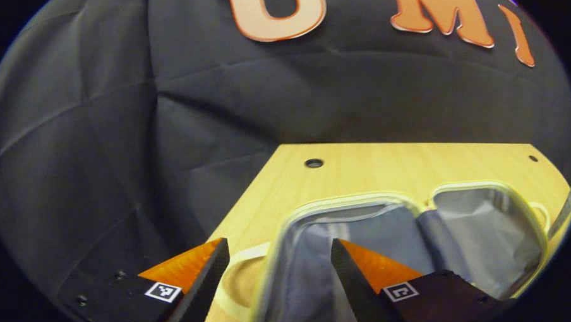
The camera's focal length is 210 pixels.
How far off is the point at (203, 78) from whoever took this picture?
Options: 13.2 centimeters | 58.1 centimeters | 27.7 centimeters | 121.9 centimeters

58.1 centimeters

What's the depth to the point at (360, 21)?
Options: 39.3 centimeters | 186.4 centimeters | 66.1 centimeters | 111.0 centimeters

39.3 centimeters

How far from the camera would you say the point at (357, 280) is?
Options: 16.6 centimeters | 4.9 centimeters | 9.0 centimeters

9.0 centimeters

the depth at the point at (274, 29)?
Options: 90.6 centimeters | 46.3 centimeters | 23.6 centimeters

46.3 centimeters

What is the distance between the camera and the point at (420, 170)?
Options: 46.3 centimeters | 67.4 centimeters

46.3 centimeters

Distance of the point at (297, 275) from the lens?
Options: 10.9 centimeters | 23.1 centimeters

23.1 centimeters

